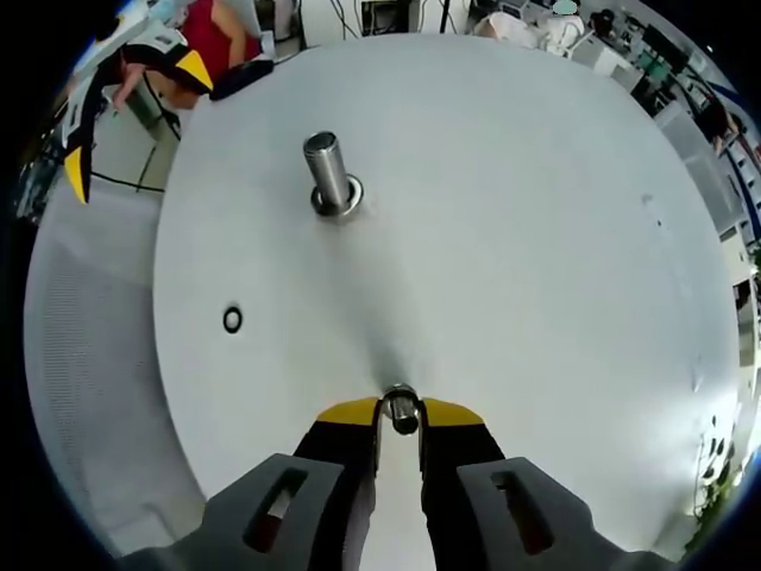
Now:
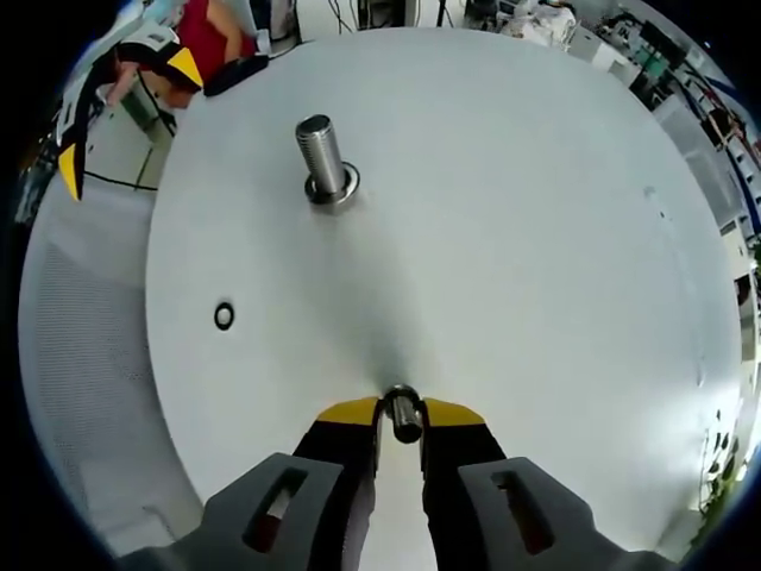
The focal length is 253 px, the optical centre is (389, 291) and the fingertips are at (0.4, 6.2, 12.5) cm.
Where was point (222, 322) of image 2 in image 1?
[230, 325]
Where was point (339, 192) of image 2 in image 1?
[344, 203]
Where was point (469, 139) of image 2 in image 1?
[469, 149]
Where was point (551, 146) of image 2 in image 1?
[550, 155]
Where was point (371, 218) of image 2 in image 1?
[374, 227]
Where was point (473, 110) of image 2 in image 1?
[474, 119]
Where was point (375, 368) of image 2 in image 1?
[375, 369]
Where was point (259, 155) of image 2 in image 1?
[265, 163]
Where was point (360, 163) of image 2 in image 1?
[363, 173]
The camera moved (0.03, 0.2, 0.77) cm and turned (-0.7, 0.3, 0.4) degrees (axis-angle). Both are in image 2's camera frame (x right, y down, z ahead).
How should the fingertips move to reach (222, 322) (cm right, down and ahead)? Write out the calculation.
Same point in image 1: (230, 325)
Lens distortion: too large to triangulate
Depth by eye ≈ 14.3 cm
Right of the camera ≈ -11.3 cm
Down from the camera ≈ 2.1 cm
From the fingertips = (right, down, depth) - fingertips = (-11.3, 2.1, 14.3) - (0.4, 6.2, 12.5) = (-11.7, -4.1, 1.8) cm
Would the fingertips close on that exact spot? no
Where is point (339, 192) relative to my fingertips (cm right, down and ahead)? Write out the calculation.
Same point in image 1: (344, 203)
Lens distortion: small
With the camera's turn undone = (344, 203) rotated by (0.7, -0.3, -0.4) degrees = (342, 200)
Parallax in y = 200 - 192 = 8 px, too small to triangulate
Depth by eye ≈ 14.6 cm
Right of the camera ≈ -3.1 cm
Down from the camera ≈ -6.1 cm
From the fingertips = (right, down, depth) - fingertips = (-3.1, -6.1, 14.6) - (0.4, 6.2, 12.5) = (-3.5, -12.3, 2.1) cm
Would the fingertips close on that exact spot? no
